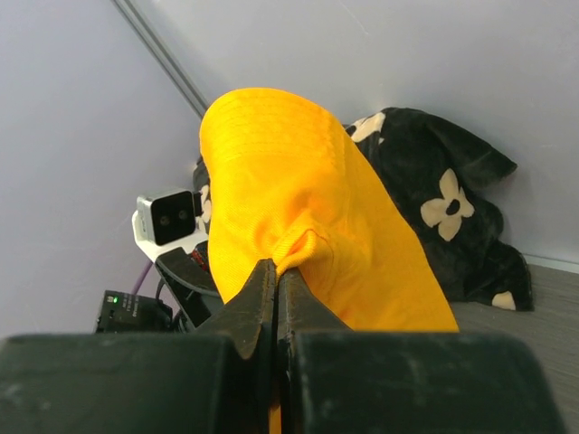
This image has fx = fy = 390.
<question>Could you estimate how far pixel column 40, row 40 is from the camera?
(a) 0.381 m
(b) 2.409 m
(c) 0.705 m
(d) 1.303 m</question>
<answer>c</answer>
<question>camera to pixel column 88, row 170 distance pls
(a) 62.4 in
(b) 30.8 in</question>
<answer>b</answer>
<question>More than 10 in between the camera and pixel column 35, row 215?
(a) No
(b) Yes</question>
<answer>b</answer>
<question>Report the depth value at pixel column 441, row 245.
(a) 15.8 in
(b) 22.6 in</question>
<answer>b</answer>
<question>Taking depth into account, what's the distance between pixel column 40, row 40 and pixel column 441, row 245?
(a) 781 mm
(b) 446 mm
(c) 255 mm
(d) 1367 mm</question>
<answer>a</answer>
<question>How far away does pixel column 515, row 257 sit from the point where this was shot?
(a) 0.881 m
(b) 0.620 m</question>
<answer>b</answer>
